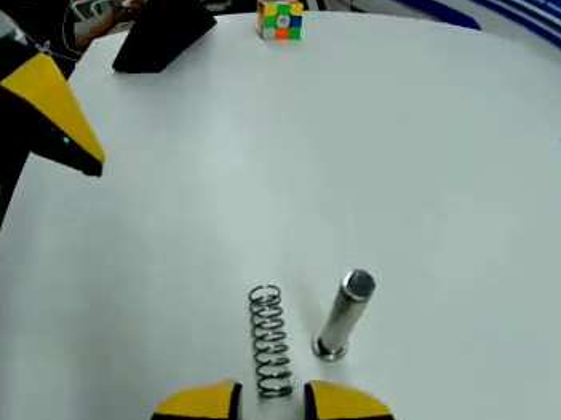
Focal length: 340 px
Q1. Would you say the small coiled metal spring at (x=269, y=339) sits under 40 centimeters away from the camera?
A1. Yes

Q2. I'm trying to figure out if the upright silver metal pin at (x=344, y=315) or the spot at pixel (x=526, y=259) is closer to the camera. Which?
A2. upright silver metal pin at (x=344, y=315)

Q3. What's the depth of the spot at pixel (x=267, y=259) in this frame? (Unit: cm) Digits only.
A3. 18.0

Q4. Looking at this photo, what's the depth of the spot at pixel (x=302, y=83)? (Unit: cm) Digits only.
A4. 33.0

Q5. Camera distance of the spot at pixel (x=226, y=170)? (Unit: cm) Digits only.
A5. 23.0

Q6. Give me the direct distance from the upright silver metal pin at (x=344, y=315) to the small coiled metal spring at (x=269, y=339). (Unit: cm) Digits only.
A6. 5.1

